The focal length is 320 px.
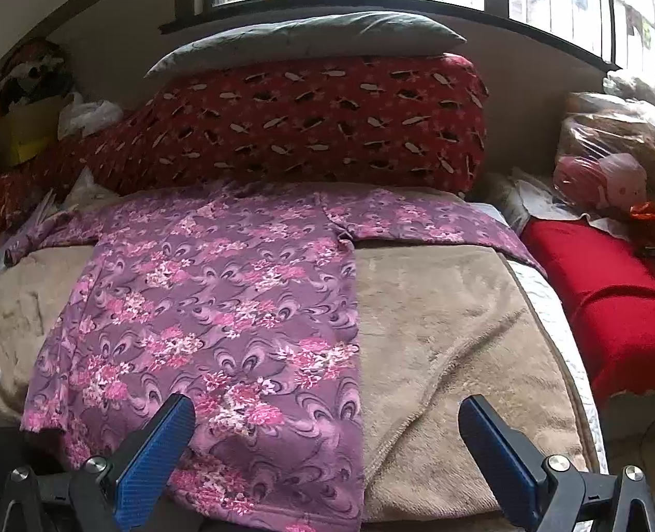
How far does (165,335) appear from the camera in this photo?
27.9 centimetres

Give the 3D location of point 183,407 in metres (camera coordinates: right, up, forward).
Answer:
(-0.052, -0.049, 0.097)

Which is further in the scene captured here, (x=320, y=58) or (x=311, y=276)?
(x=320, y=58)

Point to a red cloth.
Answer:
(630,301)

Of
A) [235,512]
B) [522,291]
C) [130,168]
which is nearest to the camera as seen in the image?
[235,512]

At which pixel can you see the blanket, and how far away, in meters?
(449, 363), 0.258 meters

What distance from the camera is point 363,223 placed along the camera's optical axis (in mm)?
463

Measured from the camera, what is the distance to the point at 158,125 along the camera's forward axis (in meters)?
0.65

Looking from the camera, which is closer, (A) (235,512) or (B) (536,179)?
(A) (235,512)

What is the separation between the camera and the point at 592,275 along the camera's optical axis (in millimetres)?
419

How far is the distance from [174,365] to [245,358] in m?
0.07

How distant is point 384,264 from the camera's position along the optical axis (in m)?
0.38

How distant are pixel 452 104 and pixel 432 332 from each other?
514mm

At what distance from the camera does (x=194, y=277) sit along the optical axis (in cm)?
35.4

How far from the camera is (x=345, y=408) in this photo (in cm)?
22.2

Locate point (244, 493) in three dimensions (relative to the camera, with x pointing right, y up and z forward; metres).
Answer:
(-0.059, -0.157, 0.175)

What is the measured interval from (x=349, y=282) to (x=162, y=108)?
0.64 m

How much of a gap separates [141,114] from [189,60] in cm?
20.7

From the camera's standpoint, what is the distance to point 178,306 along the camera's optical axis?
1.029 ft
